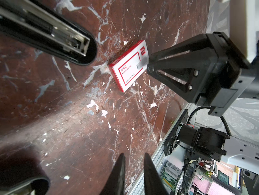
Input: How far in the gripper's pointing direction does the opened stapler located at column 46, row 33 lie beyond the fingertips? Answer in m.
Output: Approx. 0.018 metres
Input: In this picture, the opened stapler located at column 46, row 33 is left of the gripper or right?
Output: Left
